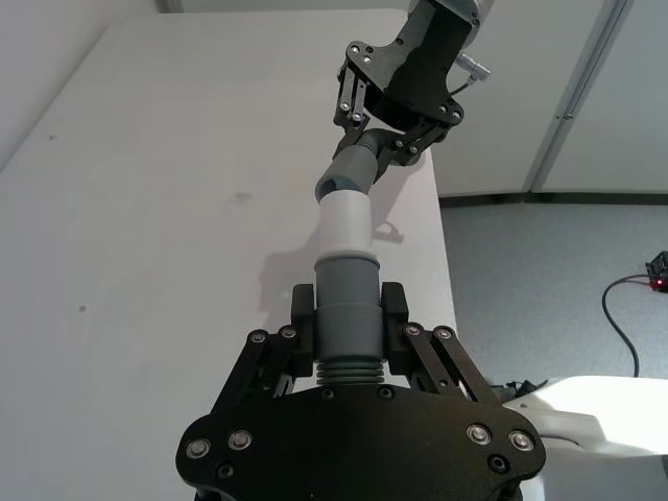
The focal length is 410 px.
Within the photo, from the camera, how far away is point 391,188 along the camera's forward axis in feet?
1.395

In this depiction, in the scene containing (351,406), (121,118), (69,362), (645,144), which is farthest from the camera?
(645,144)

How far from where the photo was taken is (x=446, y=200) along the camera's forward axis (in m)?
1.241

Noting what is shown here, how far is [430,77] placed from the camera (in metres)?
0.262

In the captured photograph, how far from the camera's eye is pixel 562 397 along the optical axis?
71.2cm

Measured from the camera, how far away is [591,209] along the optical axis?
1.261 metres

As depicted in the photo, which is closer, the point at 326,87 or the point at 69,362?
the point at 69,362

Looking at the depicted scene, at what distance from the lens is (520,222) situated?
1200 mm

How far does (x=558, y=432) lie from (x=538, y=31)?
2.496 ft

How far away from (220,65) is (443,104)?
19.71 inches

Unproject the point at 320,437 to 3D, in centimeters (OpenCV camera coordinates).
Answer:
(-0.3, 4.8, 10.5)

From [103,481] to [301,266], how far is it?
0.699ft

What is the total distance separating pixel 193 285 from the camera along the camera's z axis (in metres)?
0.352

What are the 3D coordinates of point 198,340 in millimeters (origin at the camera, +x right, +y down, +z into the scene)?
(-104, 69, 316)

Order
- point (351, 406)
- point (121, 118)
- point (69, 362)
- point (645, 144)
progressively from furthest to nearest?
point (645, 144) → point (121, 118) → point (69, 362) → point (351, 406)

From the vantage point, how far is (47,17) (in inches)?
20.44

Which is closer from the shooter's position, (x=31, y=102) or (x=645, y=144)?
(x=31, y=102)

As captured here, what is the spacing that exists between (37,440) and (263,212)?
25.9 centimetres

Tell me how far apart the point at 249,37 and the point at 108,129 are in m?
0.336

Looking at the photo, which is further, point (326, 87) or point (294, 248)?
point (326, 87)

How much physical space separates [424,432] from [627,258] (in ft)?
4.260

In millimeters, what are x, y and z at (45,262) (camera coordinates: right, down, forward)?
(-248, 9, 351)

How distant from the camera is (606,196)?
4.278 feet
